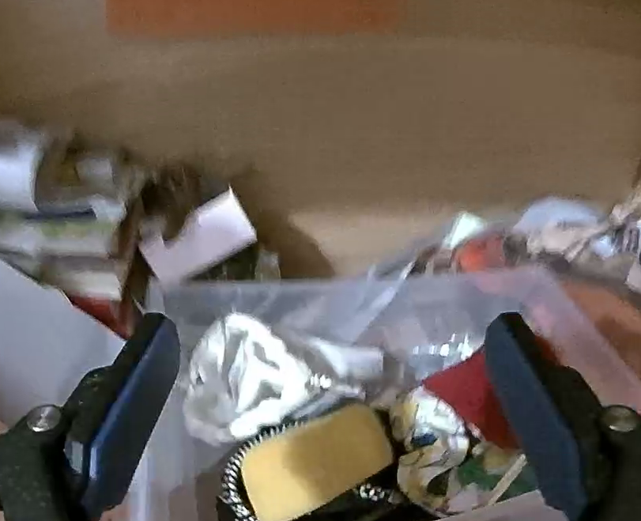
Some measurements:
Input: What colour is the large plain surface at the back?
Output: It is brown.
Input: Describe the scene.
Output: Two dark gripper fingers reach over a translucent plastic bin filled with mixed items, including shiny crumpled material and a yellow block-like object. More clutter is piled behind the bin on both sides, in front of a plain brown surface.
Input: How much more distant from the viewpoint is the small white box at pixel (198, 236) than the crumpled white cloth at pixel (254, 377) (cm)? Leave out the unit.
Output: 5.9
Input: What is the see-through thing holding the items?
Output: A plastic bin
